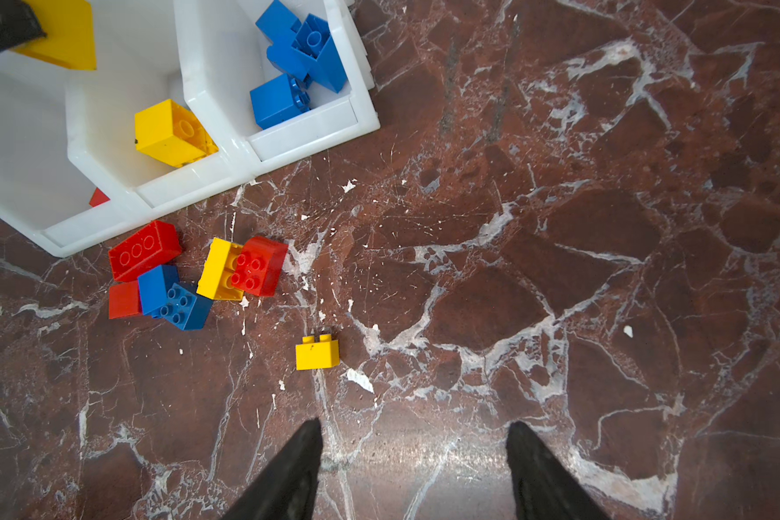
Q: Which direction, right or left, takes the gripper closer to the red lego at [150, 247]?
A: left
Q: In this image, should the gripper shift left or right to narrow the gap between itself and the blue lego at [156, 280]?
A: left
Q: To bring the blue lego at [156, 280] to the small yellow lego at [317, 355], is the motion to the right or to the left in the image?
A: right
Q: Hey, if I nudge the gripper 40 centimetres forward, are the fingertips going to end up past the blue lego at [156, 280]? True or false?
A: true
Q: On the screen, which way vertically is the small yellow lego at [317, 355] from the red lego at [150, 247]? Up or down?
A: down
